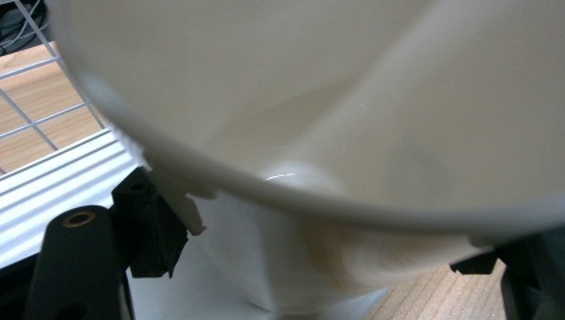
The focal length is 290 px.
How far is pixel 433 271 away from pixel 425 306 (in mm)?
17

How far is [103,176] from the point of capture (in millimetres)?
153

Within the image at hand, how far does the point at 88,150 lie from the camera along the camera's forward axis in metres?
0.165

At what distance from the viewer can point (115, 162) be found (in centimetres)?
15.9

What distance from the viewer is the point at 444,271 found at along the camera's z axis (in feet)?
0.436

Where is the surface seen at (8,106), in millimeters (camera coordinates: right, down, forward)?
(-180, -36, 189)

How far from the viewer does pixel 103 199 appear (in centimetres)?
14.2

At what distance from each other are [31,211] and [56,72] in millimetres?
124

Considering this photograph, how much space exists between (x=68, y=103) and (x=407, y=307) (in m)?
0.232

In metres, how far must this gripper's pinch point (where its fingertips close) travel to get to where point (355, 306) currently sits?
0.064

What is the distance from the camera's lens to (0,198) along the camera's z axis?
14.2 cm

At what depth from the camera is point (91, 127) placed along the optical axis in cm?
17.9

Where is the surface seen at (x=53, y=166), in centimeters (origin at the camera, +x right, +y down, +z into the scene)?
(-12.5, 0.3, 15.7)

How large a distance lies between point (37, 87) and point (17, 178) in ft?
0.277

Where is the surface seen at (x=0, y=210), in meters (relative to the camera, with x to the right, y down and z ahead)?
(-0.135, 0.024, 0.137)

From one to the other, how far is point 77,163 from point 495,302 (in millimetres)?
217

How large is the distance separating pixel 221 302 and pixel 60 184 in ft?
0.345

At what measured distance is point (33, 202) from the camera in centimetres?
14.1

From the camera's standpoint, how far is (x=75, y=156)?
16.1 cm
